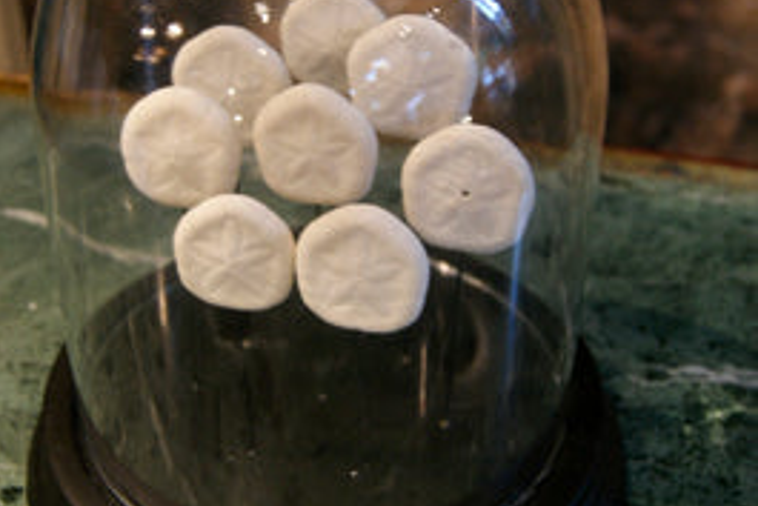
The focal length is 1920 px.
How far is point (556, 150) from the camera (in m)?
0.518
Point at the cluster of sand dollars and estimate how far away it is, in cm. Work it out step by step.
Pixel: (327, 158)
Endpoints: (121, 144), (533, 178)
Size in the image = sqrt((533 - 121)^2 + (178 - 144)^2) = 413 px
Actual size ≈ 10.4 cm
Distance = focal length * actual size / size in the image = 1920 * 10.4 / 413 = 48.3 cm
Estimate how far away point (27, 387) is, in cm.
55.0
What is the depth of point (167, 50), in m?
0.504
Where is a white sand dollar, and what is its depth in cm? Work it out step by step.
Pixel: (467, 190)
Endpoints: (404, 161), (527, 218)
Size in the image = sqrt((527 - 404)^2 + (218 - 161)^2) = 136 px
Actual size ≈ 3.4 cm
Distance = focal length * actual size / size in the image = 1920 * 3.4 / 136 = 48.0 cm
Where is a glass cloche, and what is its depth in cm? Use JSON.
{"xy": [321, 247], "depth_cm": 47.0}
